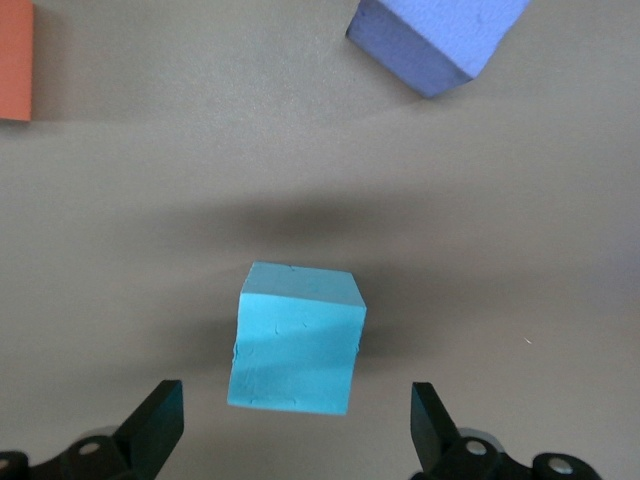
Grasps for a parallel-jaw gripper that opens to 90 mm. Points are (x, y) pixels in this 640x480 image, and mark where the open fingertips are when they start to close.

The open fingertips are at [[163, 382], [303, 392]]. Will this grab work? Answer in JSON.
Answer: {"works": false, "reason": "finger_hits_object"}

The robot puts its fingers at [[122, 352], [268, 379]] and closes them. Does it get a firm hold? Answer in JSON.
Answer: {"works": false, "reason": "finger_hits_object"}

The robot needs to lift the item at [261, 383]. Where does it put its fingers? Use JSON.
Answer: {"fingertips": [[220, 321], [367, 337]]}

